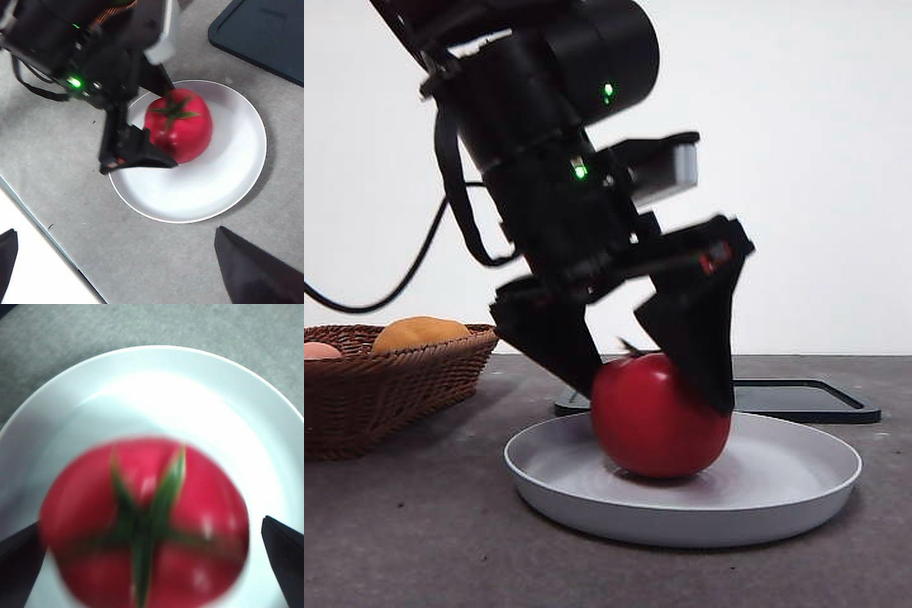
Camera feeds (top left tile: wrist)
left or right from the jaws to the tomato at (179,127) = right
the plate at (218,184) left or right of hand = right
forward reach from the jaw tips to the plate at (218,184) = 0.221m
